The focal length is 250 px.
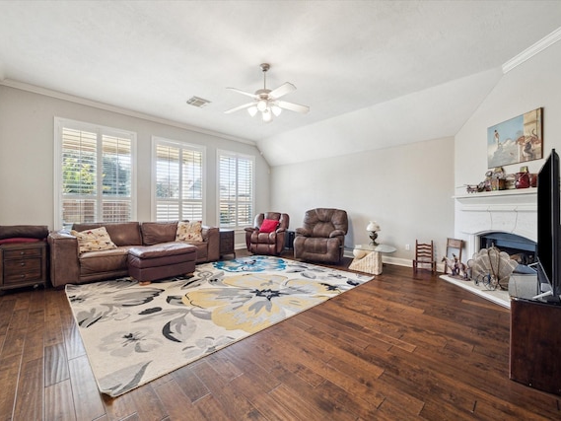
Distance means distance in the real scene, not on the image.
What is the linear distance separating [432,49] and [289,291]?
3.40m

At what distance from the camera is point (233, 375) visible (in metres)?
1.68

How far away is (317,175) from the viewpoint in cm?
648

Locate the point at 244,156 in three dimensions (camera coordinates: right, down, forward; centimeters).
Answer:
(-102, -151, 691)

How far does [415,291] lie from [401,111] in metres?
3.03

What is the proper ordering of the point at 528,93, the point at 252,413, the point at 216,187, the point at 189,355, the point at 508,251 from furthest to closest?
the point at 216,187
the point at 508,251
the point at 528,93
the point at 189,355
the point at 252,413

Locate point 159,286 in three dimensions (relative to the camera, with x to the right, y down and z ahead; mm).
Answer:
(-1708, 1073, 3488)

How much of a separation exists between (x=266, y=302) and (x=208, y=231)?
252 cm

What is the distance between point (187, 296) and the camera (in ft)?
10.2

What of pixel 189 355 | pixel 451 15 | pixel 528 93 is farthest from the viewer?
pixel 528 93

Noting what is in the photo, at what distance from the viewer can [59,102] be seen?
4155mm

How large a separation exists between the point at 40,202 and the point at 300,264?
4.48m

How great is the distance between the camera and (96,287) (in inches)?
135

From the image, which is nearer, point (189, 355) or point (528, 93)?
point (189, 355)

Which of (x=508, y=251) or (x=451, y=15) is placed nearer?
(x=451, y=15)

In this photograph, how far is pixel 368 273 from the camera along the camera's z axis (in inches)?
169

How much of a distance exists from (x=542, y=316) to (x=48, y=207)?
6.06m

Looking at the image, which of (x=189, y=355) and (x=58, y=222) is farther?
(x=58, y=222)

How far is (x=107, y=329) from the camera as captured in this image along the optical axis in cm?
228

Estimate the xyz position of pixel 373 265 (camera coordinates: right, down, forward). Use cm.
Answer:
(161, 96, 428)

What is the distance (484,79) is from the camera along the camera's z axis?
342 centimetres

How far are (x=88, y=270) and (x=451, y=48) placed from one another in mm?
5504

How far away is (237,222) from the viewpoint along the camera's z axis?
682cm
